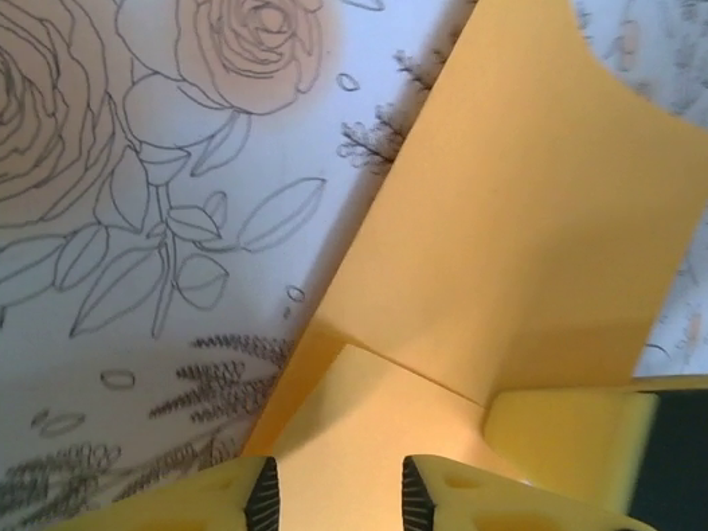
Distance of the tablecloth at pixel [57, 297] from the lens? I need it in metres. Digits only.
0.074
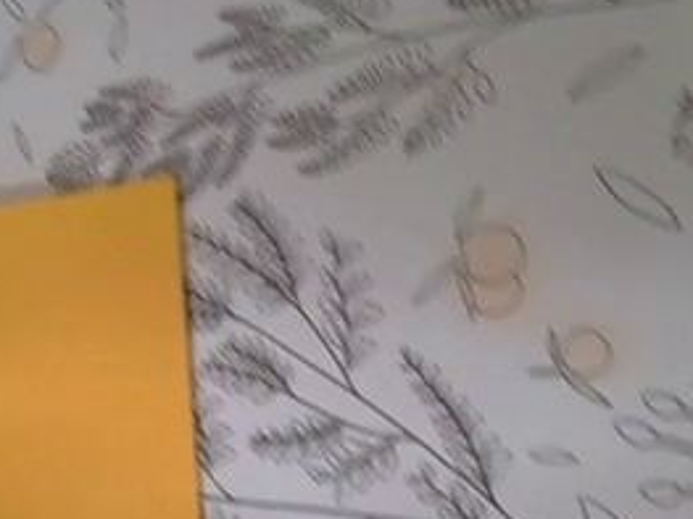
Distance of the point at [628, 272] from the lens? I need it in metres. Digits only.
0.155
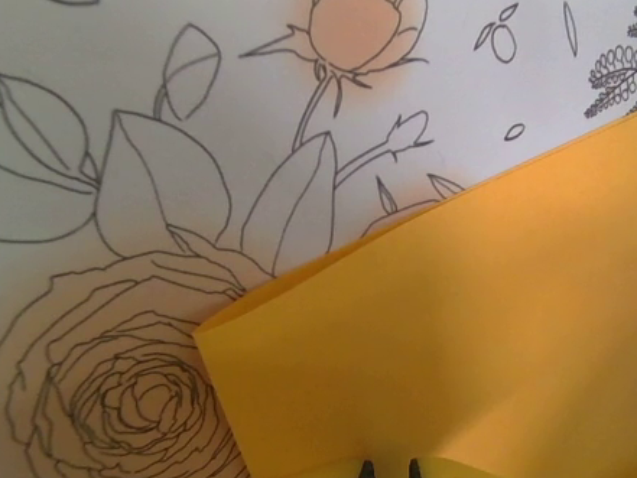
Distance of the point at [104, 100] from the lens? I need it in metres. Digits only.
0.063
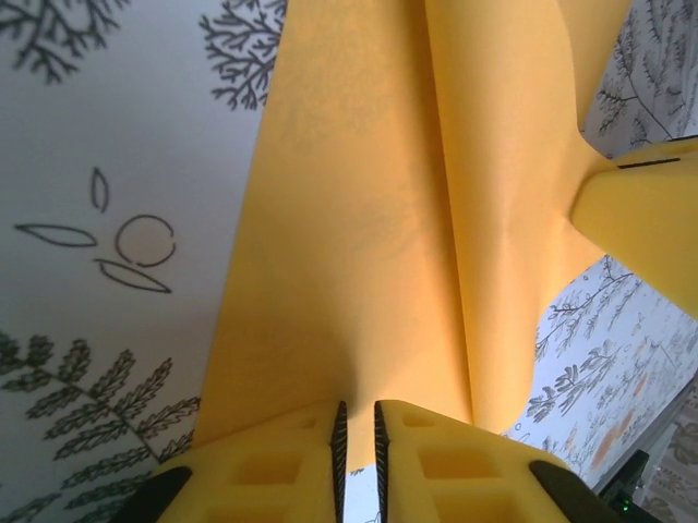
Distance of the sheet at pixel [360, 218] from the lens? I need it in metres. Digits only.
0.079
